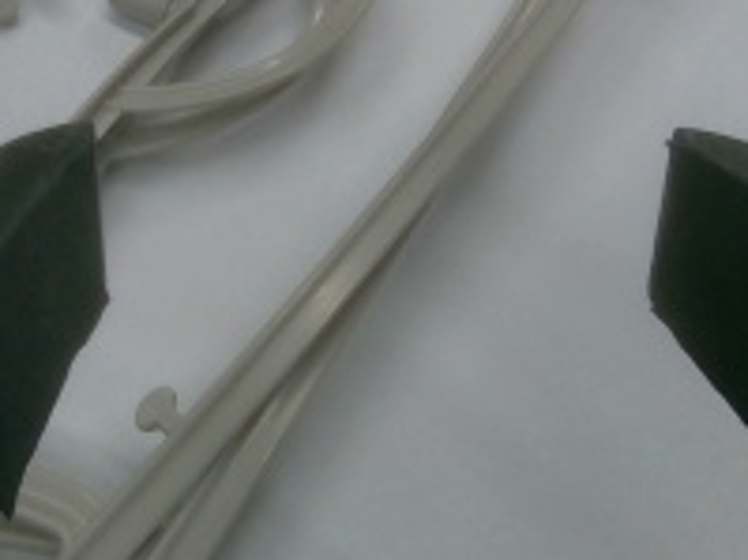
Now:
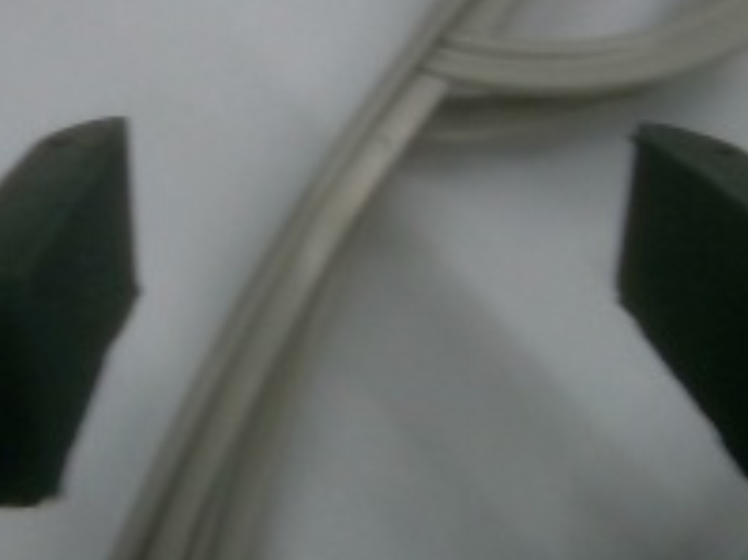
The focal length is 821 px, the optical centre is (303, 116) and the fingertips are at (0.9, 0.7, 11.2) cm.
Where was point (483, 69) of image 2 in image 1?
[144, 103]
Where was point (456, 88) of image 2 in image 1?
[133, 120]
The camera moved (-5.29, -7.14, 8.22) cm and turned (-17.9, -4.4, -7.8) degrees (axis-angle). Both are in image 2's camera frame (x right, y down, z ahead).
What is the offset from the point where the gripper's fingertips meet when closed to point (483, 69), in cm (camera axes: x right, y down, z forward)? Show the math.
Same point in image 1: (144, 103)
Lens distortion: small
With the camera's turn undone = (144, 103) rotated by (17.9, 4.4, 7.8) degrees = (223, -180)
Disparity in x = 223 − 483 = -260 px
Pixels from centre = 223 − 303 = -80 px
Depth = (focal length × move right − pixels from centre × move ahead) ÷ disparity = (821 × (-5.29) − (-80) × 8.22) ÷ (-260) = (-4343.09 − (-657.6)) ÷ (-260) = -3685.49 ÷ (-260) = 14.2 cm
Right of the camera = (x − centre x) × depth ÷ focal length = (483 − 303) × 14.2 ÷ 821 = 3.1 cm
Down from the camera = (y − centre y) × depth ÷ focal length = (69 − 116) × 14.2 ÷ 821 = -0.8 cm
Offset = (right, down, depth) − fingertips = (3.1, -0.8, 14.2) − (0.9, 0.7, 11.2) = (2.2, -1.5, 3.0) cm
If I closed now, would that point be between the fingertips? no
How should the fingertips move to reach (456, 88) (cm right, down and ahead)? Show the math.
Same point in image 1: (133, 120)
Lens distortion: small
With the camera's turn undone = (133, 120) rotated by (17.9, 4.4, 7.8) degrees = (210, -163)
Disparity in y = -163 − 88 = -251 px
Pixels from centre = -163 − 116 = -279 px
Depth = (focal length × move down − pixels from centre × move ahead) ÷ disparity = (821 × (-7.14) − (-279) × 8.22) ÷ (-251) = (-5861.94 − (-2293.38)) ÷ (-251) = -3568.56 ÷ (-251) = 14.2 cm
Right of the camera = (x − centre x) × depth ÷ focal length = (456 − 303) × 14.2 ÷ 821 = 2.6 cm
Down from the camera = (y − centre y) × depth ÷ focal length = (88 − 116) × 14.2 ÷ 821 = -0.5 cm
Offset = (right, down, depth) − fingertips = (2.6, -0.5, 14.2) − (0.9, 0.7, 11.2) = (1.7, -1.2, 3.0) cm
If I closed now, would that point be between the fingertips? no
